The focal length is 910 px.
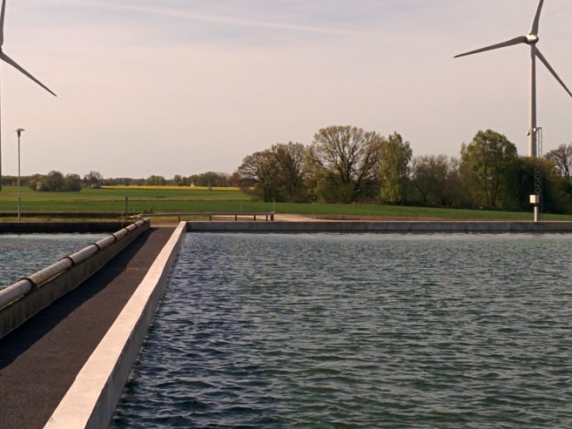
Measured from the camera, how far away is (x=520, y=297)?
1147 inches

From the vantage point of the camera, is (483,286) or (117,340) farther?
(483,286)

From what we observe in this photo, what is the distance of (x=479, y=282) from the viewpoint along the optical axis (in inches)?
1327

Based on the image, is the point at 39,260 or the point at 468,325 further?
the point at 39,260

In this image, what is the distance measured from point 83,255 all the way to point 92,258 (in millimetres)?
1596

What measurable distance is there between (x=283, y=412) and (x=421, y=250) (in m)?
38.3

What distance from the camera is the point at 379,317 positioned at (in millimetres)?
23807

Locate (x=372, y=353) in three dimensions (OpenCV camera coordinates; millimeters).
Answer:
(1682, 2767, 18501)

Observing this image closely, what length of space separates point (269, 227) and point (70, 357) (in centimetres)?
5158

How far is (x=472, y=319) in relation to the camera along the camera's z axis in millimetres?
23765

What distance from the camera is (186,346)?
19539 millimetres

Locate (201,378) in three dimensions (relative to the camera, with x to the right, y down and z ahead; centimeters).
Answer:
(-152, 291, 1631)

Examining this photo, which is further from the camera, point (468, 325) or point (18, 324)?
point (468, 325)

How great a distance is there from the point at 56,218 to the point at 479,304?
48583 millimetres

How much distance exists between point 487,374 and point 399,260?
87.2 ft

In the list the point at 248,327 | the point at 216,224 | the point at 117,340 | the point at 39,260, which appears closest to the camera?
the point at 117,340

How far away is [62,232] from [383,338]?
45905 millimetres

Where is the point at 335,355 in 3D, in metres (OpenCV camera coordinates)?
(0.95, 2.79, 18.36)

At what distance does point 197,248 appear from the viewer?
49653 millimetres

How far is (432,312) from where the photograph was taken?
24.9m

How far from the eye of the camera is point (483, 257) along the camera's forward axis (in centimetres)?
4673

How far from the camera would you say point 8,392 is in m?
12.0

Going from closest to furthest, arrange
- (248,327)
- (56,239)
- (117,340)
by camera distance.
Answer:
(117,340), (248,327), (56,239)
